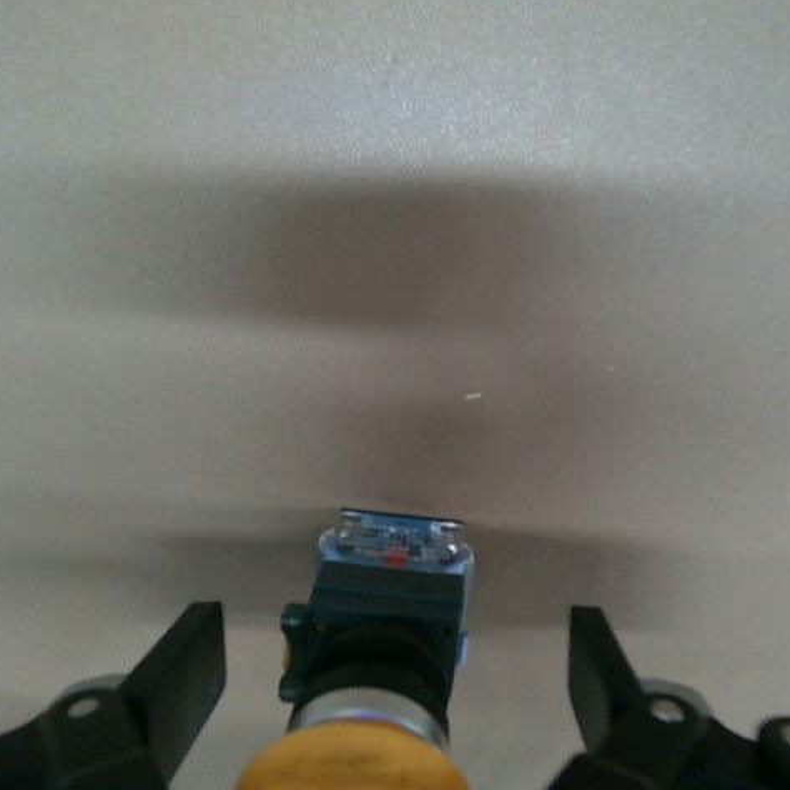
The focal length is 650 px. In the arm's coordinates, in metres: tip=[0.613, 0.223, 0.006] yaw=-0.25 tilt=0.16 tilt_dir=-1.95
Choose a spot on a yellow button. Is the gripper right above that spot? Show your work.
Yellow button: pixel (390, 612)
Spot straight below the gripper: (405, 602)
Error right in the image ≈ 0.000 m
Error up in the image ≈ 0.024 m
Image right, in the arm's axes = (cos(yaw), sin(yaw)) = (cos(-0.25), sin(-0.25)) = (0.969, -0.247)
Image up, in the arm's axes = (-sin(yaw), cos(yaw)) = (0.247, 0.969)
Move = error right × image right + error up × image up = 0.000 × (0.969, -0.247) + 0.024 × (0.247, 0.969) = (0.006, 0.023) m
Goal = tip + move = (0.613, 0.223) + (0.006, 0.023) = (0.619, 0.246) m
Distance to move = √(0.006² + 0.023²) = 0.024 m
Lined up (within 0.02 m)? 0.024 ≥ 0.02, so no
